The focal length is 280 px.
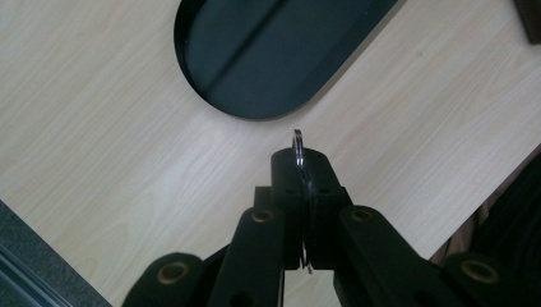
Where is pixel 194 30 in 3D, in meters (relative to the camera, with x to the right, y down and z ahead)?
(-0.077, -0.125, 0.280)

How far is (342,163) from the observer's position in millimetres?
282

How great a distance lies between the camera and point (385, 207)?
0.925 feet

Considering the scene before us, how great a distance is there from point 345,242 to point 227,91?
237 mm

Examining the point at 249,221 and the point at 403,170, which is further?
the point at 403,170

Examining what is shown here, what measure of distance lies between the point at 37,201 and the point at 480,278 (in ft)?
1.214

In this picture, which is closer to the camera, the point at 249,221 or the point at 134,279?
the point at 249,221

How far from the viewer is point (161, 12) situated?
0.926ft

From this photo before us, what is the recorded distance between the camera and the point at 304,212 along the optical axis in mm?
82

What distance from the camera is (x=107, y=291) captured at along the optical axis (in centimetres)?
29.0

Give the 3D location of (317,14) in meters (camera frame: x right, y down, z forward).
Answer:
(0.047, -0.141, 0.279)

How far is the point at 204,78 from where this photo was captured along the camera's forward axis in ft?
0.923

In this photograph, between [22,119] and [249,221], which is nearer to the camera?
[249,221]

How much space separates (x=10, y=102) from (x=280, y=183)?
34.3 cm

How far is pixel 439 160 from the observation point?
281mm

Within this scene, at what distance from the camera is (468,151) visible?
0.280 m

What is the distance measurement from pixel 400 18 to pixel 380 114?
0.099 m
